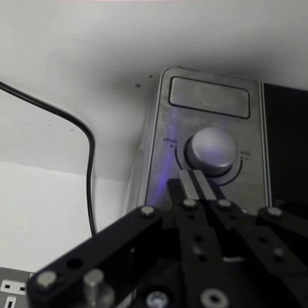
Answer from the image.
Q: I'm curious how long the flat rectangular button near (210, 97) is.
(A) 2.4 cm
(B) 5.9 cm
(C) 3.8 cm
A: B
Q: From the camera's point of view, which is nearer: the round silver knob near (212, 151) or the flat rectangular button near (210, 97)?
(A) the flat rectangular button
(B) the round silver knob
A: B
